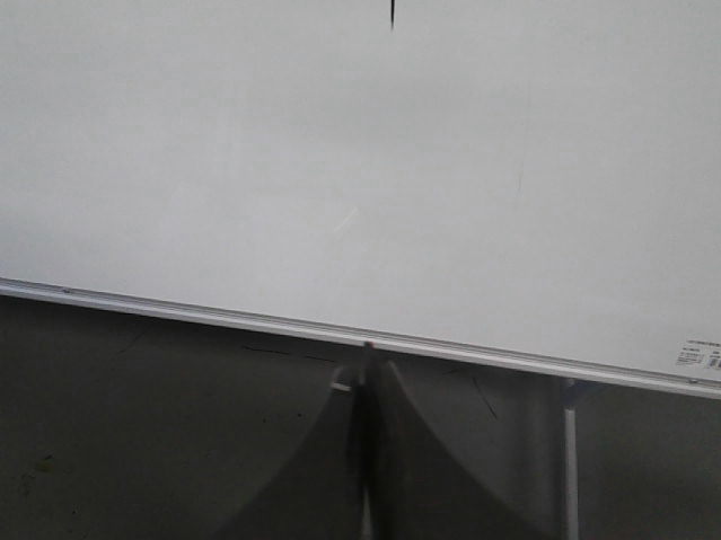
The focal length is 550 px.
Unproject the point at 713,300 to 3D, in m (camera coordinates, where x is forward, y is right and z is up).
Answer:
(0.407, 0.255, -0.022)

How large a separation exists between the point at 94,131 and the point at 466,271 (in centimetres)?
28.5

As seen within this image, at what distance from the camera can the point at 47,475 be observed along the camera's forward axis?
3.441 ft

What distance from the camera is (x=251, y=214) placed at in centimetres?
41.3

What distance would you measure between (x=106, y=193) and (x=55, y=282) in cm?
11.0

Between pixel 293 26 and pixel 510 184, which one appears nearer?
pixel 293 26

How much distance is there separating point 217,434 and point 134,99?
84.7cm

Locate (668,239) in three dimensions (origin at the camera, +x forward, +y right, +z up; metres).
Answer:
(0.384, 0.211, 0.021)

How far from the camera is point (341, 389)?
10.0 cm

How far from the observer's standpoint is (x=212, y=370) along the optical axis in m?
1.15

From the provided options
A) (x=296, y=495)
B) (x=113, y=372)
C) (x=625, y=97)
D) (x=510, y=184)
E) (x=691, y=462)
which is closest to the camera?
(x=296, y=495)

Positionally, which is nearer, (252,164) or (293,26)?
(293,26)

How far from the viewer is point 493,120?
352 mm

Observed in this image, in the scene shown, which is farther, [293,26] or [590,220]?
[590,220]

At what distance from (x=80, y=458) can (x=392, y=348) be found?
86.5cm

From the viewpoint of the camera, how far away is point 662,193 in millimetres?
367

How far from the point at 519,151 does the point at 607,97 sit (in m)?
0.06

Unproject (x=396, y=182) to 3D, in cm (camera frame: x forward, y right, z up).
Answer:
(38.3, 2.5, 6.1)

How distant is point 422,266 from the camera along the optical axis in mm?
420

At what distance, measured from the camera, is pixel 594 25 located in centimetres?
31.7

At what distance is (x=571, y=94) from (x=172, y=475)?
99.2 centimetres

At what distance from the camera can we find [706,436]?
104.6cm

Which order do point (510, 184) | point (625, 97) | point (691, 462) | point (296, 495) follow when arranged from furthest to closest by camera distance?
point (691, 462) → point (510, 184) → point (625, 97) → point (296, 495)
